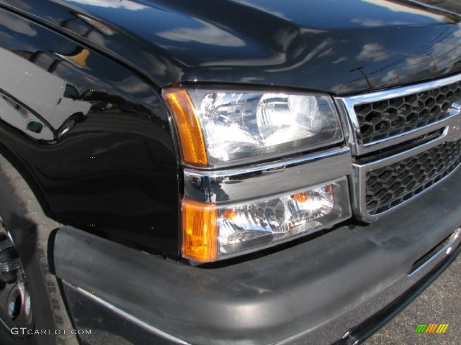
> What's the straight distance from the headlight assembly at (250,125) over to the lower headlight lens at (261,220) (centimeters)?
About 24.2 centimeters.
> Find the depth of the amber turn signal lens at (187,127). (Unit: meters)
About 1.698 meters.
